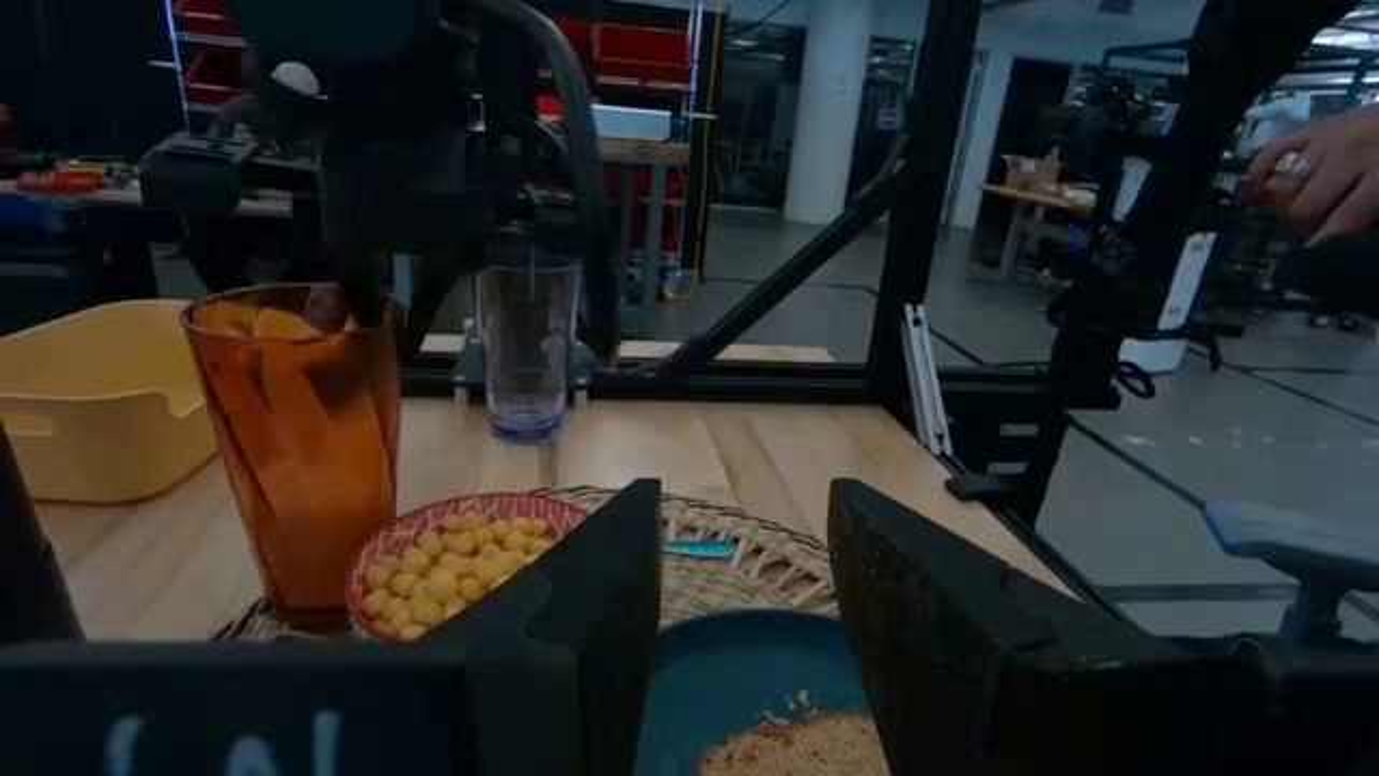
Prompt: If the two vertical halves of the frame changed places, would the small cereal bowl @ 457,546 be found to the left of the centre line?
[A] yes
[B] no
Response: [B]

Prompt: In a list sorted by decreasing x-coordinate, would an object exactly at the image centre come before or after the orange tumbler @ 298,369?
[A] before
[B] after
Response: [A]

